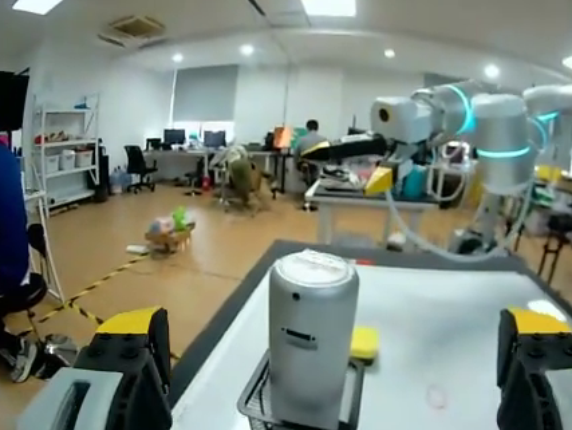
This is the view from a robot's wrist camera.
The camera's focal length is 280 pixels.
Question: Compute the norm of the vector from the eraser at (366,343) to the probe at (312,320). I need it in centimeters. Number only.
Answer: 23.1

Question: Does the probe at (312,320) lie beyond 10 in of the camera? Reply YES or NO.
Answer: NO.

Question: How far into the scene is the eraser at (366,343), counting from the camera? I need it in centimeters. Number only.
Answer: 31.9

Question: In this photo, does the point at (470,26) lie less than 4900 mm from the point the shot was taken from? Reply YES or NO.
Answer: YES.

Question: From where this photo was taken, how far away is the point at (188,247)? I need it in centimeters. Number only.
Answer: 261.4

